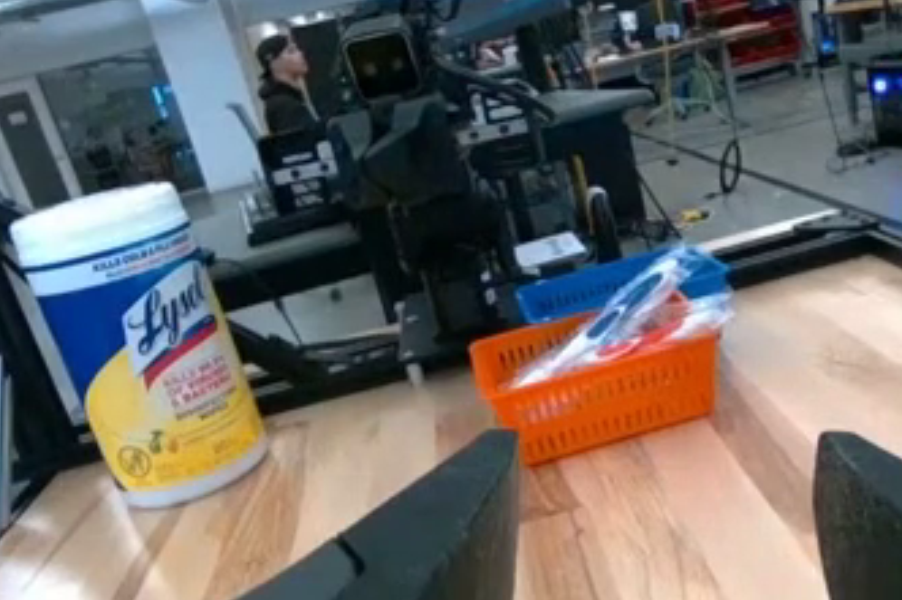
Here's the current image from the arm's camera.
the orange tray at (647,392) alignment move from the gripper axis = 0.026m right, then 0.172m down
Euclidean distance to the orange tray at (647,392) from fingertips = 0.420m
